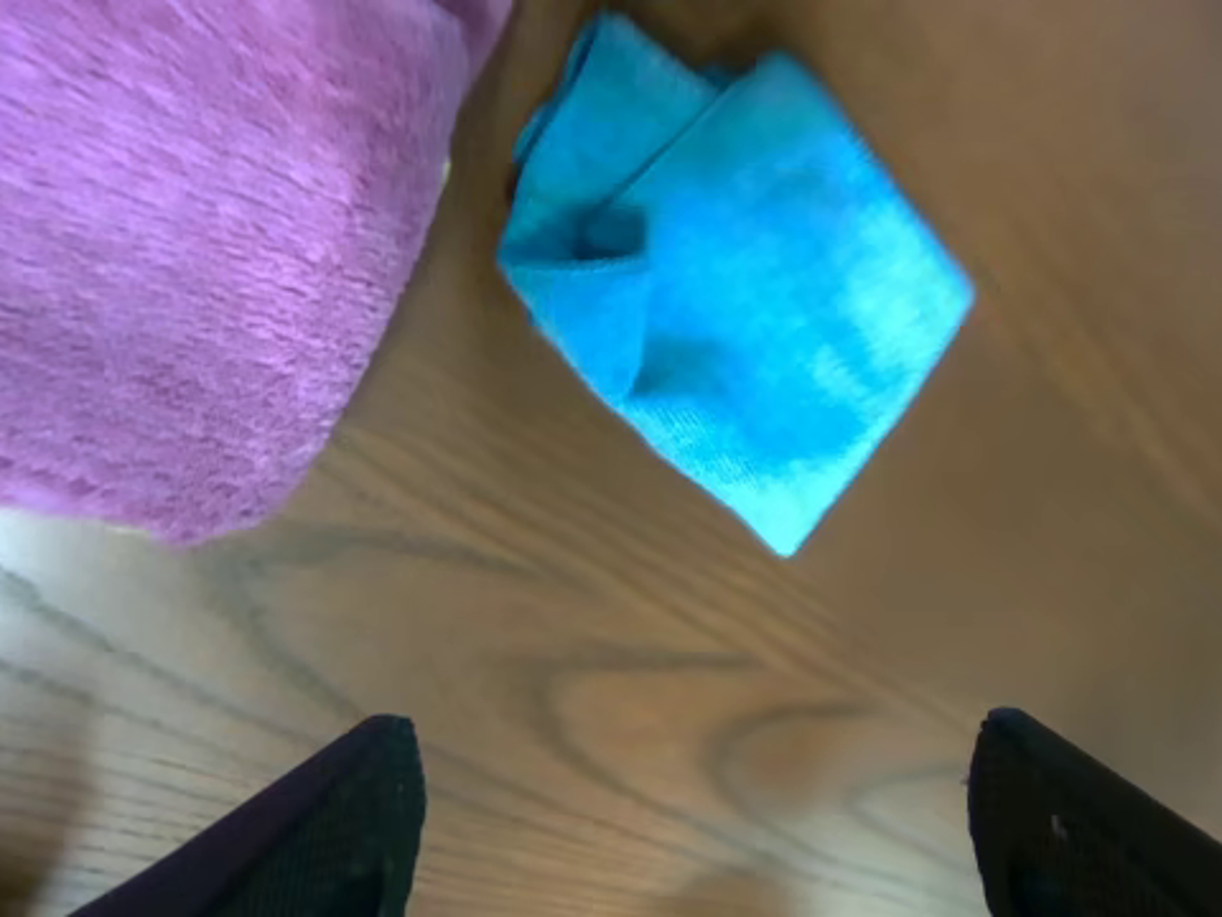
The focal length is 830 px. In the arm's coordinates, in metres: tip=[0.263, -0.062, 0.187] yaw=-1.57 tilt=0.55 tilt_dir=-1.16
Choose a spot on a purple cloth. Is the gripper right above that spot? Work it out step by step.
Purple cloth: at (151, 164)
Where the gripper would land: (371, 431)
Gap right in the image ~ -0.049 m
Gap up in the image ~ 0.072 m
Image right, in the arm's axes = (cos(yaw), sin(yaw)) = (cos(-1.57), sin(-1.57)) = (0.001, -1.000)
Image up, in the arm's axes = (-sin(yaw), cos(yaw)) = (1.000, 0.001)
Move = gap right * image right + gap up * image up = -0.049 * (0.001, -1.000) + 0.072 * (1.000, 0.001) = (0.072, 0.049) m
New position = tip + move = (0.263, -0.062) + (0.072, 0.049) = (0.335, -0.013) m
Distance to move = sqrt(0.072**2 + 0.049**2) = 0.087 m
Lined up (within 0.02 m)? 0.087 >= 0.02, so no
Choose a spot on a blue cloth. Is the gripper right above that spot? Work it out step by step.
Blue cloth: at (734, 276)
Where the gripper would land: (371, 431)
Gap right in the image ~ 0.112 m
Gap up in the image ~ 0.048 m
Image right, in the arm's axes = (cos(yaw), sin(yaw)) = (cos(-1.57), sin(-1.57)) = (0.001, -1.000)
Image up, in the arm's axes = (-sin(yaw), cos(yaw)) = (1.000, 0.001)
Move = gap right * image right + gap up * image up = 0.112 * (0.001, -1.000) + 0.048 * (1.000, 0.001) = (0.048, -0.112) m
New position = tip + move = (0.263, -0.062) + (0.048, -0.112) = (0.311, -0.174) m
Distance to move = sqrt(0.048**2 + (-0.112)**2) = 0.122 m
Lined up (within 0.02 m)? 0.122 >= 0.02, so no
